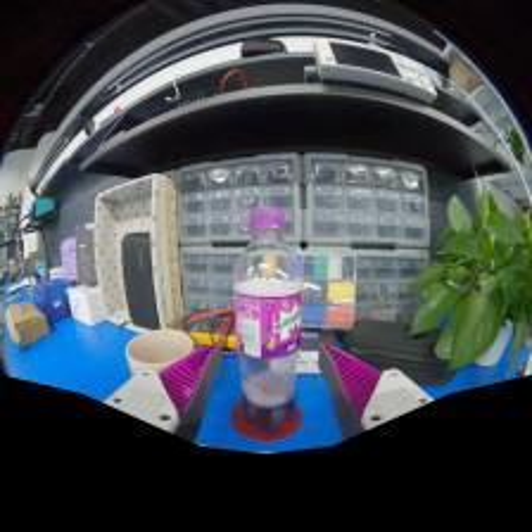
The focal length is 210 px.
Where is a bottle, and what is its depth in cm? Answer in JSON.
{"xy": [267, 279], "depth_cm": 15.3}
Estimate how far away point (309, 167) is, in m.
0.360
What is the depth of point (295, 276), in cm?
16.0
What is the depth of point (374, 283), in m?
0.381
